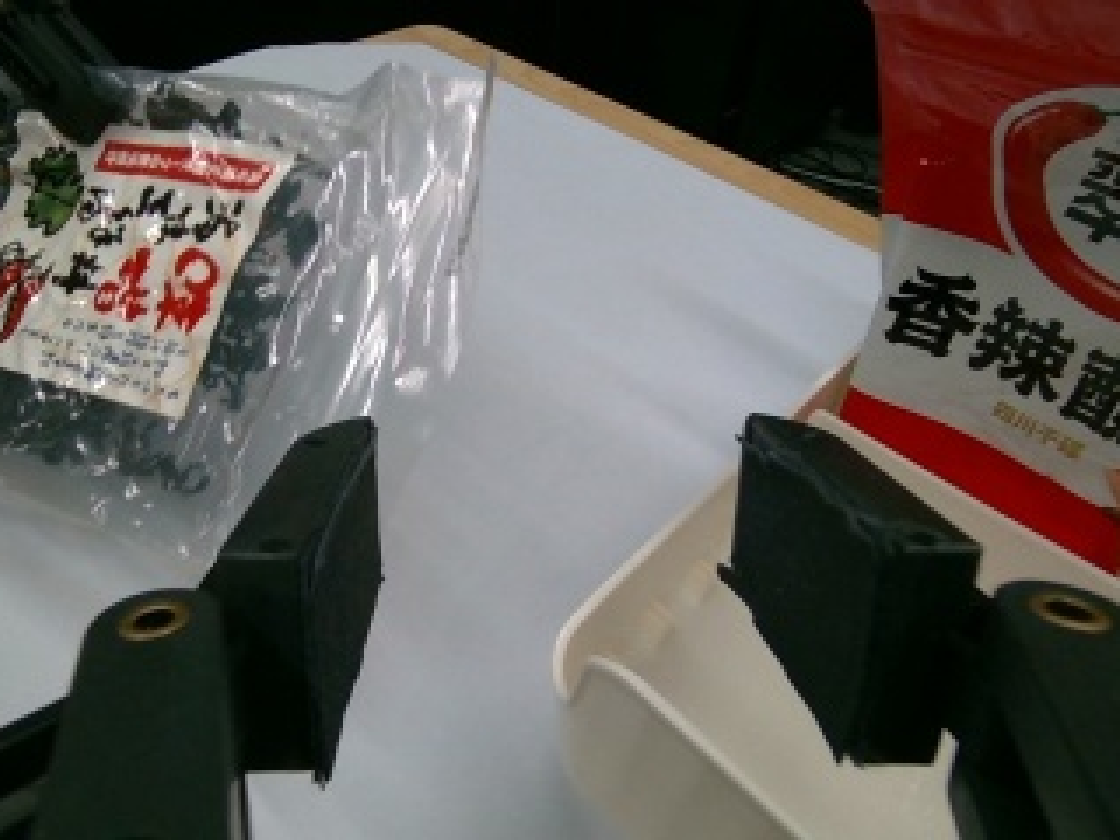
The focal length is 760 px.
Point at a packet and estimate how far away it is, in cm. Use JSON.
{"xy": [169, 292], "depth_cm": 26.3}
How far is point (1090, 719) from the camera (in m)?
0.06
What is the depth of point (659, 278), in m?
0.42
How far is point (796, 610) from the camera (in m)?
0.09
